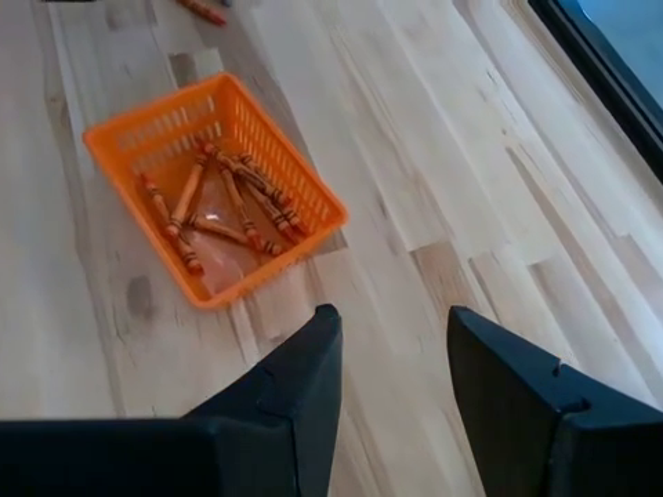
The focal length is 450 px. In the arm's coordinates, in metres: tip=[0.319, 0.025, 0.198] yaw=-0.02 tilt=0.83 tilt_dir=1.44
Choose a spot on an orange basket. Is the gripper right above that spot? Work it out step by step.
Orange basket: pixel (140, 142)
Spot straight below the gripper: (336, 417)
Offset right in the image ≈ -0.151 m
Offset up in the image ≈ 0.179 m
Image right, in the arm's axes = (cos(yaw), sin(yaw)) = (cos(-0.02), sin(-0.02)) = (1.000, -0.020)
Image up, in the arm's axes = (-sin(yaw), cos(yaw)) = (0.020, 1.000)
Move = offset right · image right + offset up · image up = -0.151 · (1.000, -0.020) + 0.179 · (0.020, 1.000) = (-0.147, 0.182) m
Goal = tip + move = (0.319, 0.025) + (-0.147, 0.182) = (0.172, 0.207) m
Distance to move = √((-0.147)² + 0.182²) = 0.234 m
Lined up (within 0.02 m)? 0.234 ≥ 0.02, so no
